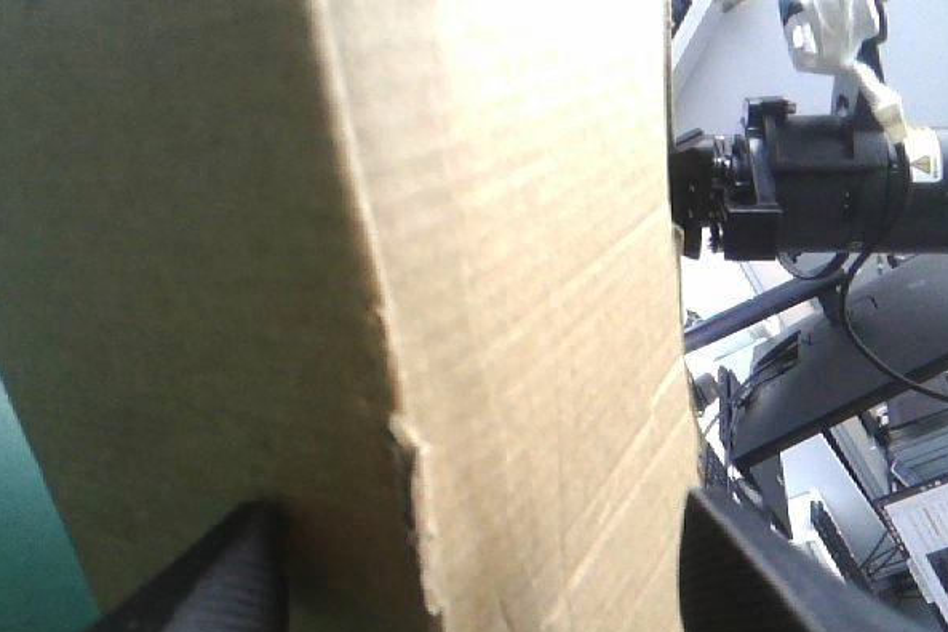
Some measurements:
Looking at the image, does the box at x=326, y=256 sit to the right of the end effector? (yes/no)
no
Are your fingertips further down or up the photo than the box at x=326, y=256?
down
